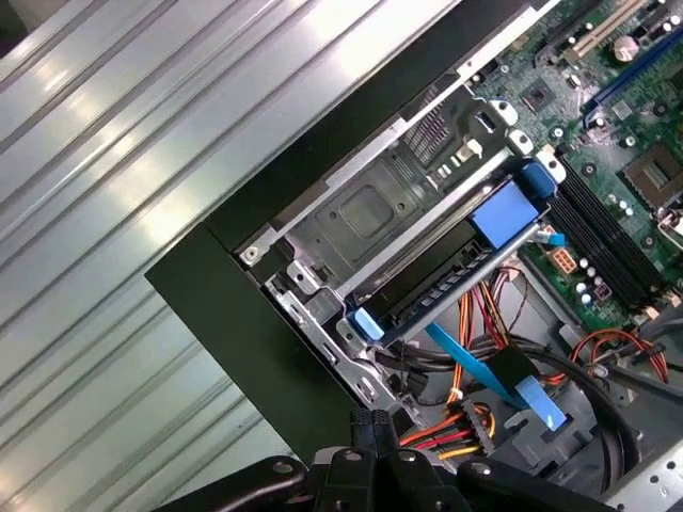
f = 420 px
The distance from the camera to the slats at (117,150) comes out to 35.6 centimetres.
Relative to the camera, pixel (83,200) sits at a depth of 35.7 centimetres.
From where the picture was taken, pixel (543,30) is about 33.4 centimetres away.
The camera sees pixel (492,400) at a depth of 35.1 centimetres.
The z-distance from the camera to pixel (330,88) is 35.5 centimetres.
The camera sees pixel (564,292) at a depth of 33.8 centimetres.
